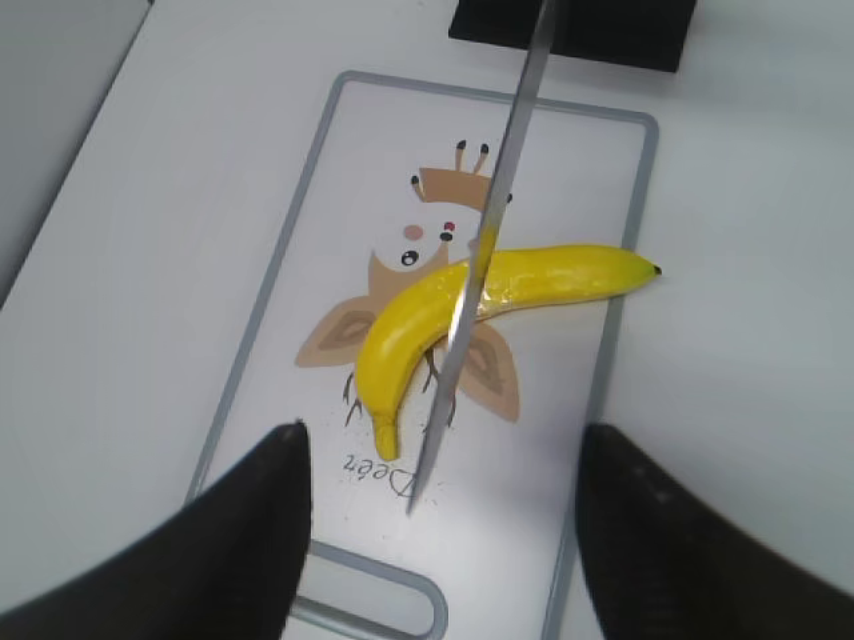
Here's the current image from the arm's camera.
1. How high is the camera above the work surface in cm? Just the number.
38.7
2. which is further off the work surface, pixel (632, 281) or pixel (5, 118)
pixel (5, 118)
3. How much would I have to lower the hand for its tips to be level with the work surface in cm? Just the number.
26.4
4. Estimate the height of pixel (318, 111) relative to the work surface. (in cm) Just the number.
0.0
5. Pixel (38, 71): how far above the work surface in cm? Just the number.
4.5
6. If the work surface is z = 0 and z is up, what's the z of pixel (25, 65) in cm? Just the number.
5.5
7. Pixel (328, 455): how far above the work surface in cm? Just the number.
0.0
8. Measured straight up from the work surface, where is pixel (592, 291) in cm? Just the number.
2.3
